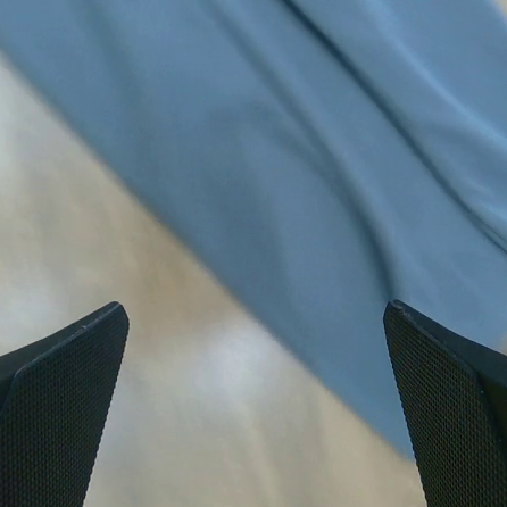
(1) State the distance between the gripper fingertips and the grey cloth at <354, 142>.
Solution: 136 millimeters.
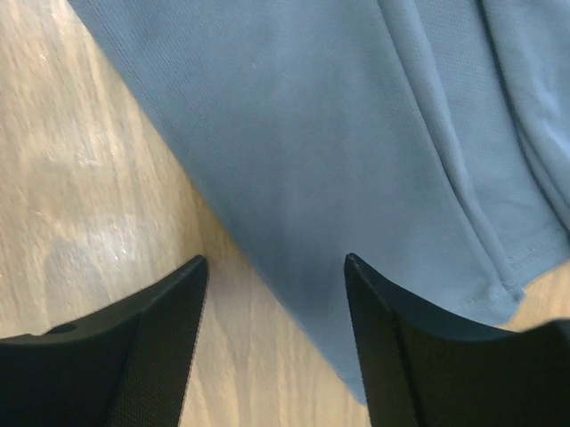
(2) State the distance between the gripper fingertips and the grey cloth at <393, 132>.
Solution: 74 millimeters.
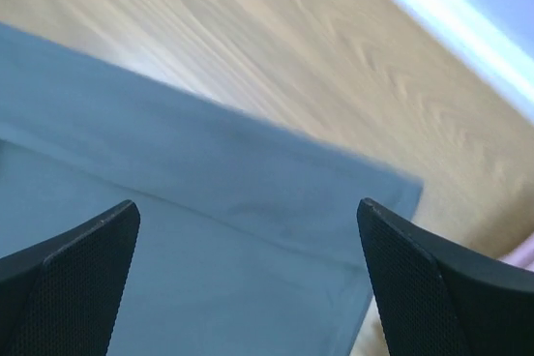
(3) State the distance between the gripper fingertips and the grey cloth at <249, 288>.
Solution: 191 millimeters.
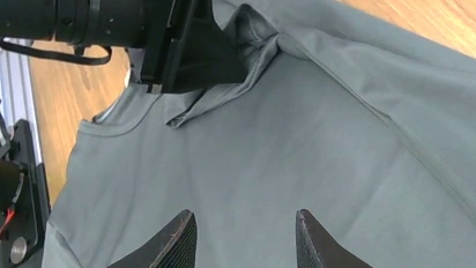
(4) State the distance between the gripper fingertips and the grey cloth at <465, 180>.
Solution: 175 millimeters.
